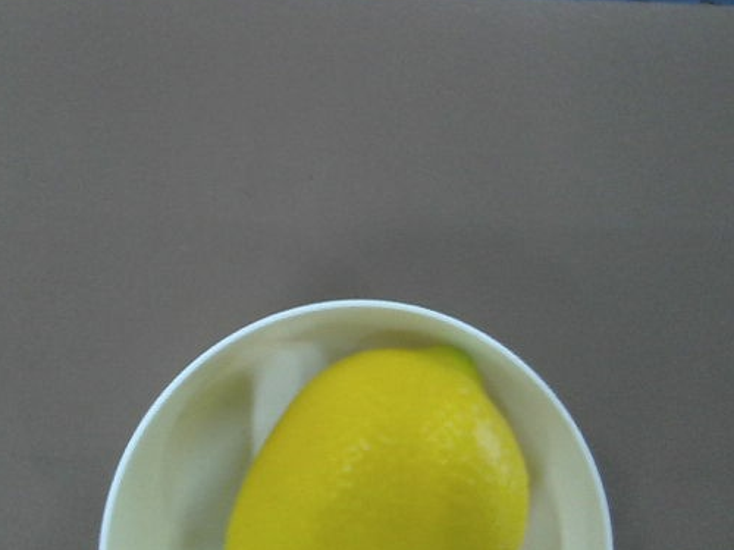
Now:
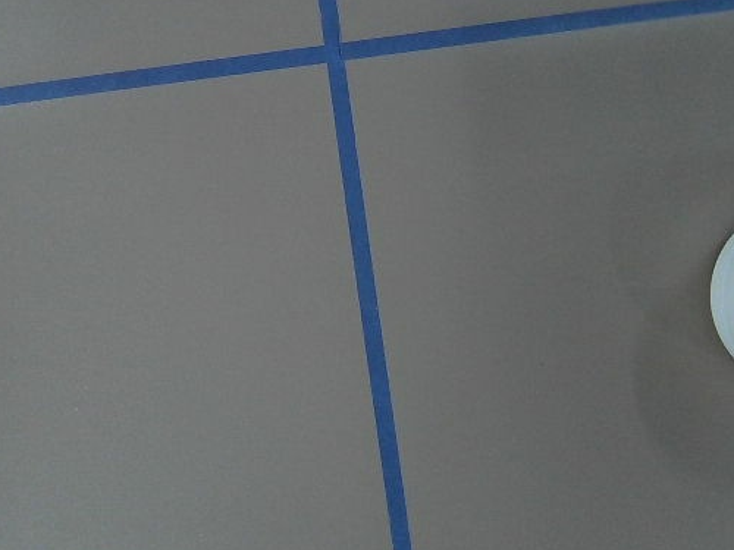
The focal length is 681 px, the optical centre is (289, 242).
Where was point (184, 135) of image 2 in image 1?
out of view
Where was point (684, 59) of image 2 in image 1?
[208, 56]
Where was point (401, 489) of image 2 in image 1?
out of view
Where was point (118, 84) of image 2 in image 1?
out of view
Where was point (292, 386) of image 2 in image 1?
out of view
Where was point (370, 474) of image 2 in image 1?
out of view
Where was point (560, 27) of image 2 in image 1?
out of view
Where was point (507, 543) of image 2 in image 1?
out of view
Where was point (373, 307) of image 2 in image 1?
out of view
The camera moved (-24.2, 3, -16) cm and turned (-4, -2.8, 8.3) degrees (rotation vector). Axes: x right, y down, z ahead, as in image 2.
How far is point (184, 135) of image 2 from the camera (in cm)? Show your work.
In image 1: out of view, so can't triangulate
Estimated depth: about 37.4 cm
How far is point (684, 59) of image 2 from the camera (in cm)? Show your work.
In image 1: (208, 56)
Lens distortion: small
With the camera's turn undone = (208, 56) rotated by (4, 2.8, -8.3) degrees = (210, 17)
Parallax in x = 210 - 684 = -474 px
Pixels from centre = 210 - 289 = -79 px
Depth = (focal length * move right - pixels from centre * move ahead) / parallax = (681 * (-24.2) - (-79) * (-16)) / (-474) = (-16480.2 - 1264) / (-474) = -17744.2 / (-474) = 37.4 cm
